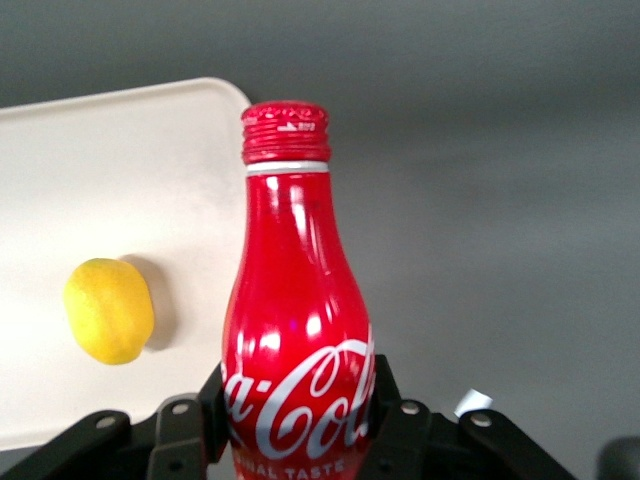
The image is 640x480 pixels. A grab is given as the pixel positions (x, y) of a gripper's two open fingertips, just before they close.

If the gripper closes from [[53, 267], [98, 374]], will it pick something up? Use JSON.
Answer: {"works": false, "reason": "slips"}

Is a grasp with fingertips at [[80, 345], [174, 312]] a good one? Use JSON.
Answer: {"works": true}

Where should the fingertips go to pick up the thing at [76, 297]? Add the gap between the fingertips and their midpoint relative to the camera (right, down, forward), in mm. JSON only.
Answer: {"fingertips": [[94, 252], [141, 359]], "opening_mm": 90, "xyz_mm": [-157, 51, 292]}

